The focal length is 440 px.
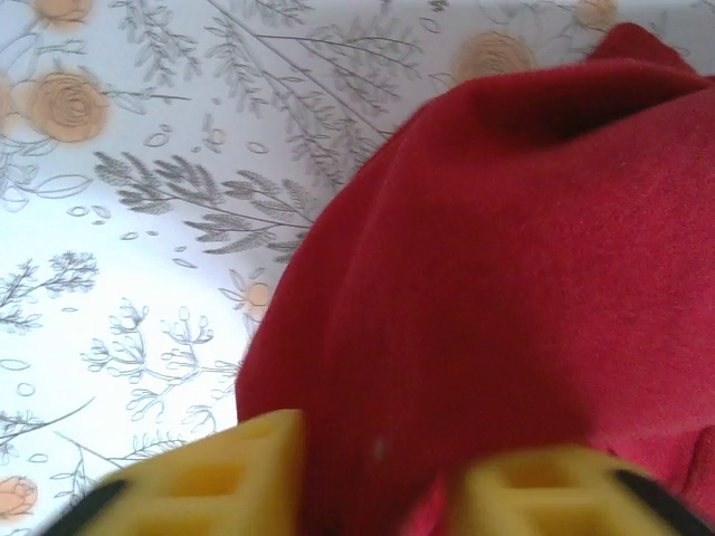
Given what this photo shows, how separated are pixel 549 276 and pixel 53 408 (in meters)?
0.200

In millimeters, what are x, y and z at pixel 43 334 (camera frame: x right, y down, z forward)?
(-130, 27, 176)

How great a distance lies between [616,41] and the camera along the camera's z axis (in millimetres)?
193

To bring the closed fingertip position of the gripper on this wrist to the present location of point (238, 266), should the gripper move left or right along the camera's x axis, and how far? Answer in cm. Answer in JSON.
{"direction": "left", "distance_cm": 5.4}

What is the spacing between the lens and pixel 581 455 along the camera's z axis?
68 millimetres

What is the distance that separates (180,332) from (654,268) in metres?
0.169

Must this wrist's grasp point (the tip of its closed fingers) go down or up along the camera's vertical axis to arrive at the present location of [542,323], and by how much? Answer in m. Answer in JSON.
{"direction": "up", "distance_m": 0.025}

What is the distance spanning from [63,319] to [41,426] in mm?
47

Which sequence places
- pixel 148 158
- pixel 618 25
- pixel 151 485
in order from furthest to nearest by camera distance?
1. pixel 618 25
2. pixel 148 158
3. pixel 151 485

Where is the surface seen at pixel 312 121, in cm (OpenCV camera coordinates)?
(-2.1, -6.2, 18.2)

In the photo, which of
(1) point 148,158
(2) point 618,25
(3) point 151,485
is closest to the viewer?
(3) point 151,485

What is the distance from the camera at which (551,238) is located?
0.269ft

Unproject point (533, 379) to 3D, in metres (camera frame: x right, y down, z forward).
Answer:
(0.029, 0.019, 0.074)

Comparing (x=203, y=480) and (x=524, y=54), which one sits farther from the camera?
(x=524, y=54)

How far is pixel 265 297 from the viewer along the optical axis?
18.7cm

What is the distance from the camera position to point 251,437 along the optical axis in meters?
0.077

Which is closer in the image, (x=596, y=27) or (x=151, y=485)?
(x=151, y=485)

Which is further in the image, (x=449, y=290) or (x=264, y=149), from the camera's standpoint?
(x=264, y=149)

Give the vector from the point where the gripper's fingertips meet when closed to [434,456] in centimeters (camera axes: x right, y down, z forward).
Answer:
(1.0, -0.3, -2.2)

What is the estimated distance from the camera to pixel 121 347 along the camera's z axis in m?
0.181

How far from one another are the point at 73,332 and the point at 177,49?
0.122 metres

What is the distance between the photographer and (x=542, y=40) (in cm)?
19.1

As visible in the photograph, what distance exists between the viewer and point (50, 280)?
0.572 feet

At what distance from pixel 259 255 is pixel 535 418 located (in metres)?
0.138

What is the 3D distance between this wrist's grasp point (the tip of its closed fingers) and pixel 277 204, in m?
0.115

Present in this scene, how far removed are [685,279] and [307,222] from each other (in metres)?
0.137

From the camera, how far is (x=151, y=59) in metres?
0.170
